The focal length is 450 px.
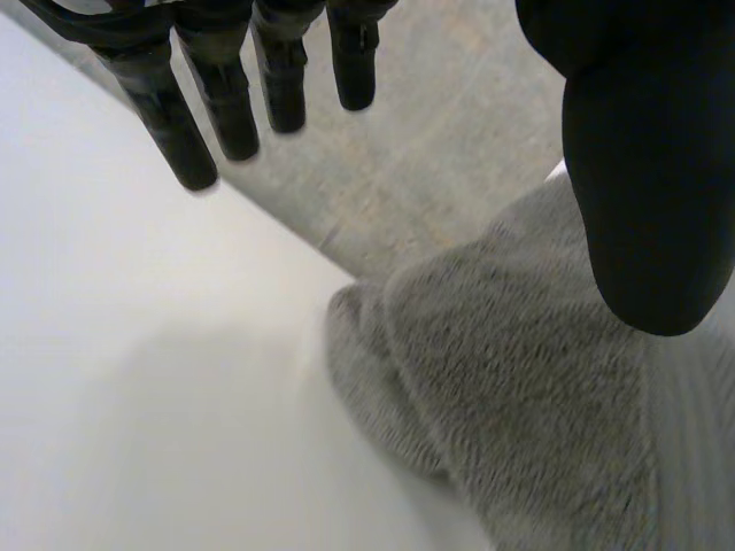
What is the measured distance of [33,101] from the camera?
33.3 centimetres

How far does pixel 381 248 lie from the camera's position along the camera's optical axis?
47.0 cm

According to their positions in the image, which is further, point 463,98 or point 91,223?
point 463,98

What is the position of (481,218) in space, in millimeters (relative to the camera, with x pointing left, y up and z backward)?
(-116, 62, -462)

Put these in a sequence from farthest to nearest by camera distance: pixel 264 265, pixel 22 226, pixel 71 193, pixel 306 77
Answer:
pixel 306 77 > pixel 264 265 > pixel 71 193 > pixel 22 226

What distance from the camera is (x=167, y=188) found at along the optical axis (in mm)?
357

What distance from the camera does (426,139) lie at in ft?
1.456

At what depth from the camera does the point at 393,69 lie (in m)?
0.429

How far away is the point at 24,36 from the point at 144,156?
0.172 meters

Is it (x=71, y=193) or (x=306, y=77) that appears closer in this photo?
(x=71, y=193)

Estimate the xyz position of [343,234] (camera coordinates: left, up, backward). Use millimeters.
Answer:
(26, 46, -467)

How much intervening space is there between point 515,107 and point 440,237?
144mm

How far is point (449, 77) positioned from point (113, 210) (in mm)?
317

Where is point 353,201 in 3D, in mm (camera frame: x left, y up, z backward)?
(16, 79, -459)

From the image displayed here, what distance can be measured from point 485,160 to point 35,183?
369mm

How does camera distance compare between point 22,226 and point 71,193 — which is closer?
point 22,226

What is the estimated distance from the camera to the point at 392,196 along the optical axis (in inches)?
18.00

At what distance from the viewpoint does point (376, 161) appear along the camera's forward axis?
449 mm

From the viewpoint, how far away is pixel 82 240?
0.834 feet

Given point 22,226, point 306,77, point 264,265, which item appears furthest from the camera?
point 306,77

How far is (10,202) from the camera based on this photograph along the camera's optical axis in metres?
0.243

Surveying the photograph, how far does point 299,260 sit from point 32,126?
8.48 inches

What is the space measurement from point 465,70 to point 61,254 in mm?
369
